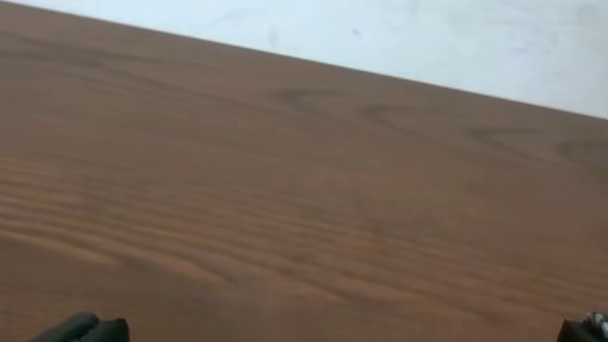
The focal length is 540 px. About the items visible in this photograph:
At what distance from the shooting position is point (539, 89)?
595 mm

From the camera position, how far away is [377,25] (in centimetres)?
57.8

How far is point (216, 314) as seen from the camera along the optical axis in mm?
303

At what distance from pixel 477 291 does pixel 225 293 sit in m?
0.162

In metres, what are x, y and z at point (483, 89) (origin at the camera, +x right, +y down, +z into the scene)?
(0.209, -0.094, 0.603)

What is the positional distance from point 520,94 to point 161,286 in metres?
0.466

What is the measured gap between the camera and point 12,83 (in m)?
0.472

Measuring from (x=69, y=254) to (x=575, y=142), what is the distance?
487mm

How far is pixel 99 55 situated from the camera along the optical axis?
539 mm

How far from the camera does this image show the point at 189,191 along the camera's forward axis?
38.7cm

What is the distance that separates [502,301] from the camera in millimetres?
342

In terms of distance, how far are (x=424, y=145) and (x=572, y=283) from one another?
0.182 meters

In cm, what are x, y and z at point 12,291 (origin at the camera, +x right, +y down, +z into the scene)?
(-15.4, 6.4, 29.7)

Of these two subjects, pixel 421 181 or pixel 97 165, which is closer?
pixel 97 165

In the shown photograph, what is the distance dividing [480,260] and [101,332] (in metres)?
0.320

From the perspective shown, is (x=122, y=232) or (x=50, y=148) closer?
(x=122, y=232)

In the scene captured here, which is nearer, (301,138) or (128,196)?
(128,196)

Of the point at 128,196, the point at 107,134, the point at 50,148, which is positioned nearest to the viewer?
the point at 128,196

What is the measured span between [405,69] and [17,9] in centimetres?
43.2

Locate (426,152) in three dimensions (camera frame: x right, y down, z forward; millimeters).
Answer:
(113, -17, 483)

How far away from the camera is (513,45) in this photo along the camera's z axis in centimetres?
57.1

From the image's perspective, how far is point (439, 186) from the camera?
1.445ft

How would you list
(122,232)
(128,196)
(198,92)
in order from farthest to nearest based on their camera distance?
(198,92) → (128,196) → (122,232)
